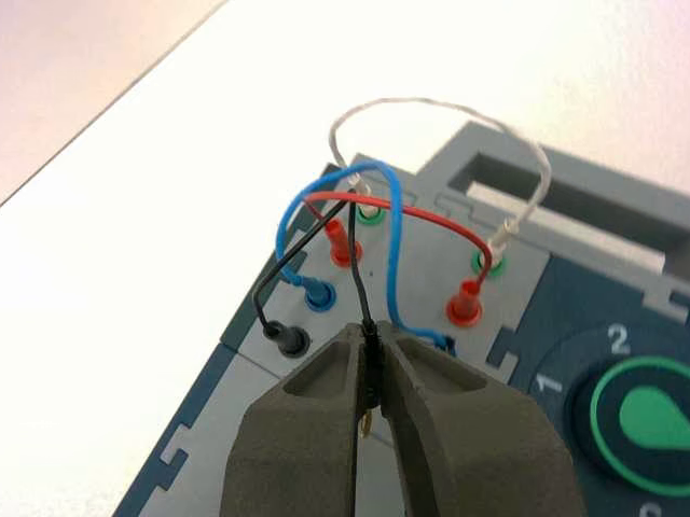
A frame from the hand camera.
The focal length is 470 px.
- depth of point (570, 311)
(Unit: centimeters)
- Around 18.5 centimeters.
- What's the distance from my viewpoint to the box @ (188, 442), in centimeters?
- Around 19.2 centimeters.
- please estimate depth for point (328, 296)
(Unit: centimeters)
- Around 20.1 centimeters.
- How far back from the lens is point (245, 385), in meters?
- Around 0.196 meters.
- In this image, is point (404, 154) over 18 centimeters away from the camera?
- Yes.
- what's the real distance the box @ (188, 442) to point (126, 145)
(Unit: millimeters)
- Around 265 millimeters.
